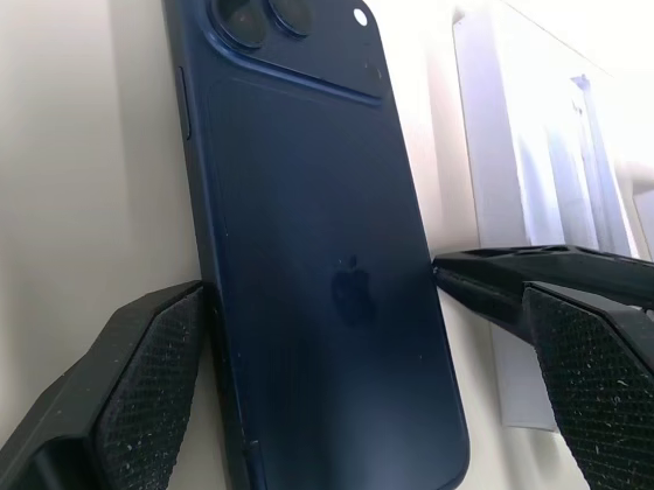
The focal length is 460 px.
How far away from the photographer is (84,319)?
0.287 feet

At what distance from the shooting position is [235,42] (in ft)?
0.344

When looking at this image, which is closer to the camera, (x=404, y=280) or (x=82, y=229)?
(x=82, y=229)

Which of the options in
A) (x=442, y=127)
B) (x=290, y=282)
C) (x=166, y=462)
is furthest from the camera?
(x=442, y=127)

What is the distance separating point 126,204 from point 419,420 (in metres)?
0.089

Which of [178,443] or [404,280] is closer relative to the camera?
[178,443]

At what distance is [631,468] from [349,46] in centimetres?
12.2

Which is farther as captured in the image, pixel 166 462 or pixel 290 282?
pixel 290 282

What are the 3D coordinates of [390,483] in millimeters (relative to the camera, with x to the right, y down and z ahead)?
(15, 58, 109)

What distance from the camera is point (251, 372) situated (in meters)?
0.090

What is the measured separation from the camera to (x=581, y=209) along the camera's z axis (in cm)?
23.4

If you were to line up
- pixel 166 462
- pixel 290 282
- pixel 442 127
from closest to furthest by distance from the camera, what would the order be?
1. pixel 166 462
2. pixel 290 282
3. pixel 442 127

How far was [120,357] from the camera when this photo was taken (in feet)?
0.210

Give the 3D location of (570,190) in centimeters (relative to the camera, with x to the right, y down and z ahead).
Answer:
(12.2, -2.7, 23.1)

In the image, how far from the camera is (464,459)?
131mm

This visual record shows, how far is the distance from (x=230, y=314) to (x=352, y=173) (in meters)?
0.055

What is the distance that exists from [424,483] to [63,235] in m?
0.103

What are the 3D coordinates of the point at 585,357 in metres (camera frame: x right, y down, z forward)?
(0.044, 0.019, 0.077)

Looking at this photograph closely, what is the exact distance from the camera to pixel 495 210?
7.06 inches

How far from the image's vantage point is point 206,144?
0.094m

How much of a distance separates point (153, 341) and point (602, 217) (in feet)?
0.809

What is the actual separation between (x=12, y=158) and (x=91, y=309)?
32mm

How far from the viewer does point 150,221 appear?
9.9cm
